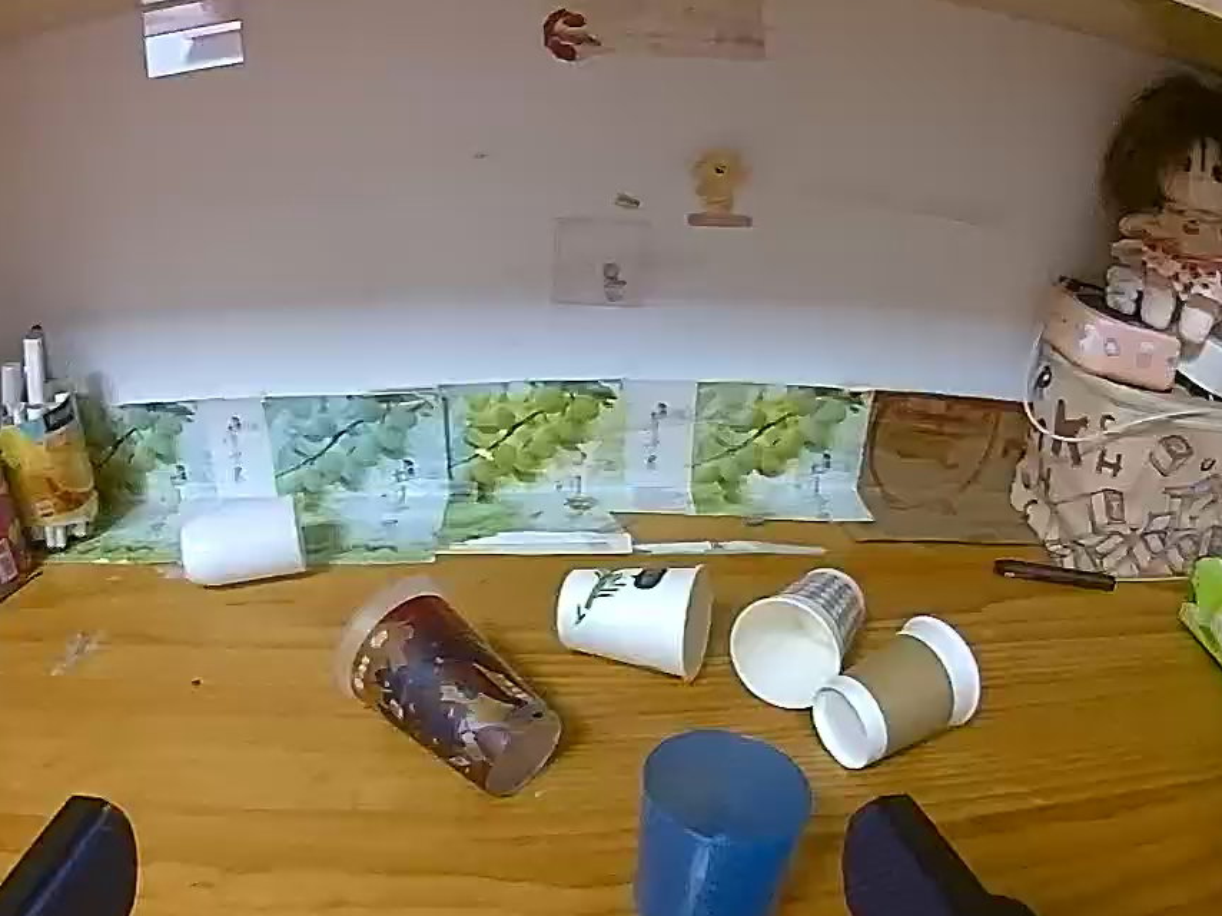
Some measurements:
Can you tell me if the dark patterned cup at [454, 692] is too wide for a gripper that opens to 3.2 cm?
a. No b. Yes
b
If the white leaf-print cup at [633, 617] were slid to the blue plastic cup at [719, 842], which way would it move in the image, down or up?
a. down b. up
a
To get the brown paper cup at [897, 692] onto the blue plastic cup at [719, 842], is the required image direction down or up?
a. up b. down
b
